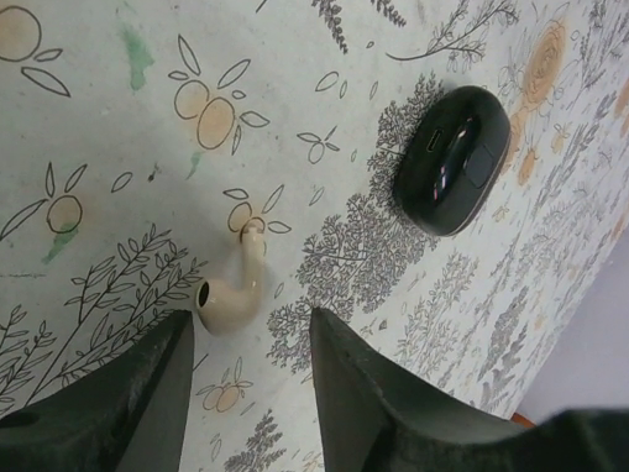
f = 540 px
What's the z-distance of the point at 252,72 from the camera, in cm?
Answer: Maybe 13.4 cm.
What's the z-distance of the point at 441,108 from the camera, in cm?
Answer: Maybe 19.6 cm.
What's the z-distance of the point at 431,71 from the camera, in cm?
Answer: Maybe 19.6 cm.
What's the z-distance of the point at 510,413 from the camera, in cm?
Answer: Maybe 53.3 cm.
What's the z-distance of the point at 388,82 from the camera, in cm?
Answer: Maybe 17.9 cm.
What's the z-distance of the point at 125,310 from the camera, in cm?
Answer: Maybe 13.0 cm.
